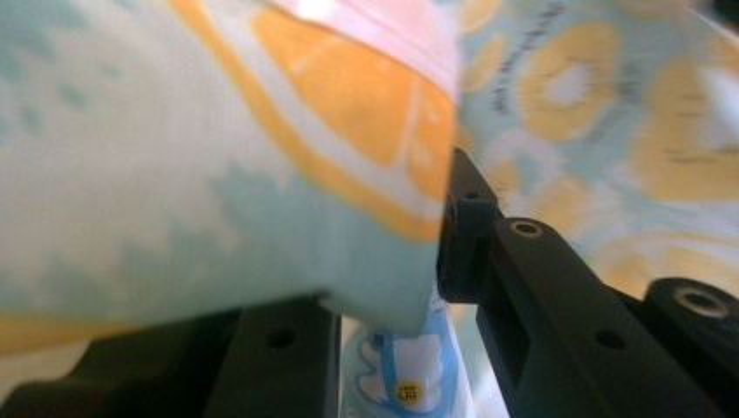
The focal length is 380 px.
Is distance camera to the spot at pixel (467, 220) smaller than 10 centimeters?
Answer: Yes
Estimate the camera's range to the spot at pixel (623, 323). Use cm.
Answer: Around 5.3 centimeters.
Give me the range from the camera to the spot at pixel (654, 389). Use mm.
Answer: The spot at pixel (654, 389) sits about 44 millimeters away.
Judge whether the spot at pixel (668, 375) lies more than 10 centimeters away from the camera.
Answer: No
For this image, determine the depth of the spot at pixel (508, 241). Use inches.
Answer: It's roughly 2.9 inches from the lens.
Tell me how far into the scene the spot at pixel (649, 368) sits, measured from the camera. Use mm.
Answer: Depth: 46 millimeters.
